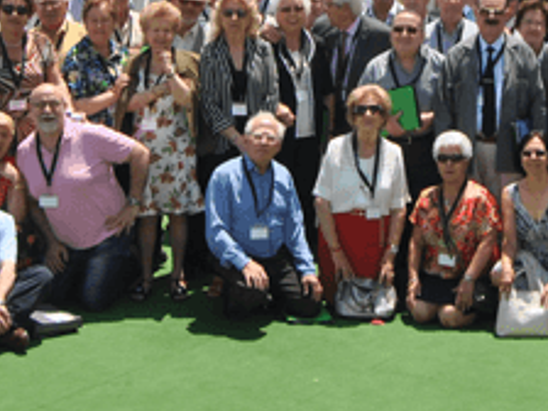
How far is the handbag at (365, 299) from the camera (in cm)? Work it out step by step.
Edges: (334, 298), (397, 298)
True span: about 30.9 cm
Span in the image = 397 - 334 = 63 px
Focal length: about 1500 px
Distance = focal length * true span / span in the image = 1500 * 30.9 / 63 = 735.7 cm
